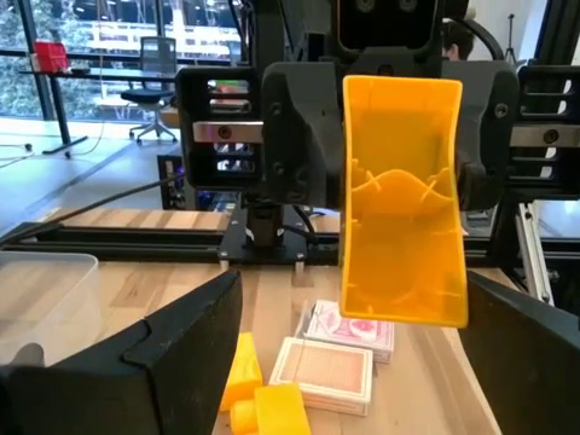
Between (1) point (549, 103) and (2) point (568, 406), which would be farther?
(1) point (549, 103)

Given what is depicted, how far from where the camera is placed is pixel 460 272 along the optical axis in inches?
3.74

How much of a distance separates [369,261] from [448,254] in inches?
0.80

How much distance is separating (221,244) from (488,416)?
0.397 metres

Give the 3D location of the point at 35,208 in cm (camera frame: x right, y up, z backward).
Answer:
(-179.7, 6.4, -288.3)

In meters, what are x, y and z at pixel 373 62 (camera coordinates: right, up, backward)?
(0.038, 0.070, -0.175)

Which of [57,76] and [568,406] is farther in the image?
[57,76]

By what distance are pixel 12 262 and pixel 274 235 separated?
1.011 feet

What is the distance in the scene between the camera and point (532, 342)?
0.230 ft

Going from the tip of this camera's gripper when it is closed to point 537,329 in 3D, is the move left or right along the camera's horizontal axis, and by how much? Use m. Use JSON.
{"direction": "right", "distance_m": 0.028}

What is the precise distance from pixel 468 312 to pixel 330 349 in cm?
31.6

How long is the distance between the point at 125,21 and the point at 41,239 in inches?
171.44

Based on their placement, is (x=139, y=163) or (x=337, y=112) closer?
(x=337, y=112)

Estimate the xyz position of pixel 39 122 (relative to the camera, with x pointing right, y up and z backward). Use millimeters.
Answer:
(-2773, 1053, -4516)

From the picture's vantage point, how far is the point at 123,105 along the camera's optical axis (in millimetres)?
4598

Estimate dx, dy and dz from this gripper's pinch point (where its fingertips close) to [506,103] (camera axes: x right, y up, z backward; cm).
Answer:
(6.6, 6.4, -3.7)

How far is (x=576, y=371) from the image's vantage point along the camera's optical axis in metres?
0.059

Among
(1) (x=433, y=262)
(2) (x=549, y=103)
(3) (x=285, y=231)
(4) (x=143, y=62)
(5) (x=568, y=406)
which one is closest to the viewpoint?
(5) (x=568, y=406)

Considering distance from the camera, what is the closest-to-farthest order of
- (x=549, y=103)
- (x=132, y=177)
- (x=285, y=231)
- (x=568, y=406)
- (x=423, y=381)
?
1. (x=568, y=406)
2. (x=549, y=103)
3. (x=423, y=381)
4. (x=285, y=231)
5. (x=132, y=177)

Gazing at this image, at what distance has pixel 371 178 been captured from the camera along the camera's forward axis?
100mm

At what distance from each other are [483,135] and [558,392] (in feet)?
0.364

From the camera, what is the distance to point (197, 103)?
7.32 inches

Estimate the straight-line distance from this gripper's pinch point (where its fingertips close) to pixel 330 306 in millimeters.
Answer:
355

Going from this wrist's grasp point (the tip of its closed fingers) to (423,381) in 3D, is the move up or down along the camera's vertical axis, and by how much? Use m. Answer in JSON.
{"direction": "down", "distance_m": 0.141}

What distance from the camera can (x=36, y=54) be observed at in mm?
3794

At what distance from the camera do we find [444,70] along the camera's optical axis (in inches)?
5.75

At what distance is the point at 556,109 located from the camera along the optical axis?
0.538 feet
